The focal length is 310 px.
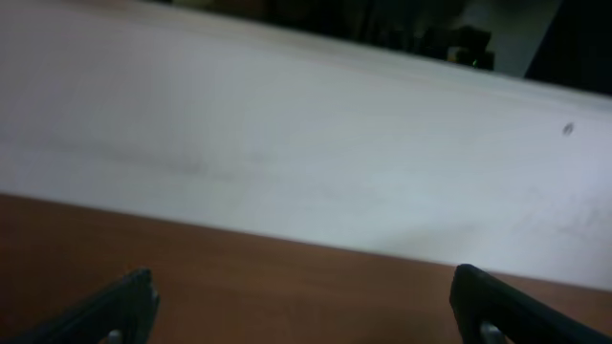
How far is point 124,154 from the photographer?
0.559 metres

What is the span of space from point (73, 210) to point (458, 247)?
2.526ft

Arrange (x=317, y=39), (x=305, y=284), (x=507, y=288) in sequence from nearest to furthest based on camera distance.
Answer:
(x=507, y=288) → (x=317, y=39) → (x=305, y=284)

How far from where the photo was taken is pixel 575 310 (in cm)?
60.8

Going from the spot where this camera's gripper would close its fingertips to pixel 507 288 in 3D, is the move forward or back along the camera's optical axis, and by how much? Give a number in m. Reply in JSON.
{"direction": "back", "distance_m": 0.020}

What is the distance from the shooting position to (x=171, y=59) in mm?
499

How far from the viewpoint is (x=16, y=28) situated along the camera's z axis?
0.477 metres

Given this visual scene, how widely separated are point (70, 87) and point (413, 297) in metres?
0.691

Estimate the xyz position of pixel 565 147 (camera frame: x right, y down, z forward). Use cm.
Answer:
(47.7, -4.7, 56.8)

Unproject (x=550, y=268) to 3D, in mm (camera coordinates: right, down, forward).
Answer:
(532, 209, 673)

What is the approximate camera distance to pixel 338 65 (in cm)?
50.7

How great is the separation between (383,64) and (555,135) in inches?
13.65

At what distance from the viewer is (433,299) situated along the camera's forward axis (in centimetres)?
55.8

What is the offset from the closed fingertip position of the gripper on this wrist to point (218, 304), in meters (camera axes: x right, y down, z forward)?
(-0.132, 0.163, 0.366)

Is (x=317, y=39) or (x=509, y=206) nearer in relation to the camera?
(x=317, y=39)

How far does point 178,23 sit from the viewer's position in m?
0.480

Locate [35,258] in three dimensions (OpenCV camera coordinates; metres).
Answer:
(-0.415, 0.131, 0.469)

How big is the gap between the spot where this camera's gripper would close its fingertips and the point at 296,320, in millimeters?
414

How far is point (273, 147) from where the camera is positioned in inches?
22.06

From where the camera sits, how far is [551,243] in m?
0.650

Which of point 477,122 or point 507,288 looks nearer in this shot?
point 507,288

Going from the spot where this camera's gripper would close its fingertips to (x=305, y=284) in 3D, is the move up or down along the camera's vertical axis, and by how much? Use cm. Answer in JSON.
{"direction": "down", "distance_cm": 15.8}

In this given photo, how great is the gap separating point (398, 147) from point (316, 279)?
0.278 m

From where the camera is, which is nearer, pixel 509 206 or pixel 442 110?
pixel 442 110

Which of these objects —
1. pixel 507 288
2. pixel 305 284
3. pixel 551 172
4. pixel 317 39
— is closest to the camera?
pixel 507 288

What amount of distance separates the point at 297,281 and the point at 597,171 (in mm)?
603

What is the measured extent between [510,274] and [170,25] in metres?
0.822
